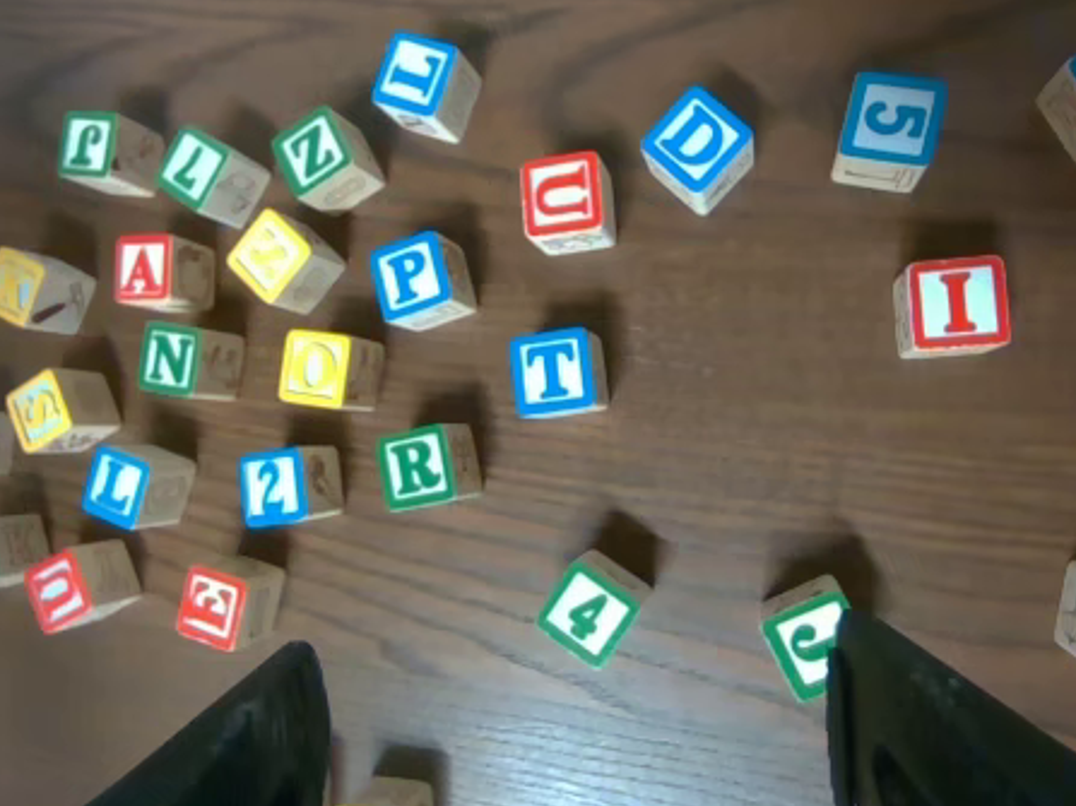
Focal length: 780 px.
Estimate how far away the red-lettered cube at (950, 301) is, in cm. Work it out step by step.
Actual size ≈ 3.1 cm
Edges: (947, 261), (955, 355)
Size in the image = √((955 − 947)² + (355 − 261)²) = 94 px
Distance from the camera = focal length × actual size / size in the image = 780 × 3.1 / 94 = 25.7 cm
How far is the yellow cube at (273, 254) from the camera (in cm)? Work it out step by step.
Actual size ≈ 4.0 cm
Edges: (245, 232), (323, 293)
Size in the image = √((323 − 245)² + (293 − 232)²) = 99 px
Distance from the camera = focal length × actual size / size in the image = 780 × 4.0 / 99 = 31.5 cm
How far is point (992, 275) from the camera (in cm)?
25.5
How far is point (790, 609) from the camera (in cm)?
26.7
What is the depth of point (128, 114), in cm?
38.3
